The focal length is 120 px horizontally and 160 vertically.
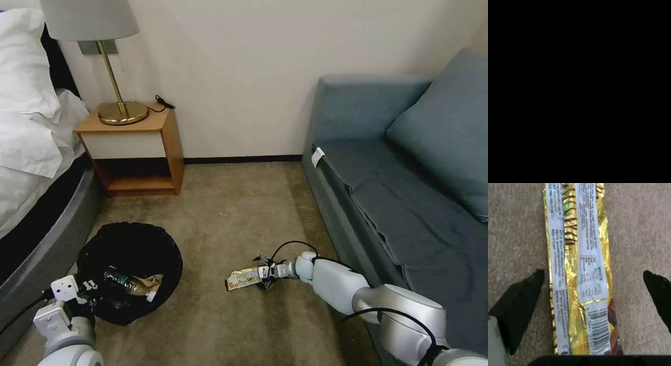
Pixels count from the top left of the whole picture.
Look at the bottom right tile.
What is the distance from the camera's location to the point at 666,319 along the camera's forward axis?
0.091 meters

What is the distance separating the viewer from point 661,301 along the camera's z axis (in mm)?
97

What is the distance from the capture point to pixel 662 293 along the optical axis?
9.5 centimetres

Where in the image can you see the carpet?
[656,228]

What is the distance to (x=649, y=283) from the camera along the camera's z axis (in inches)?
4.41

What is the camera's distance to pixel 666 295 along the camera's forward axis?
0.297 ft

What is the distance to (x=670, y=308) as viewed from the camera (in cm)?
8.7
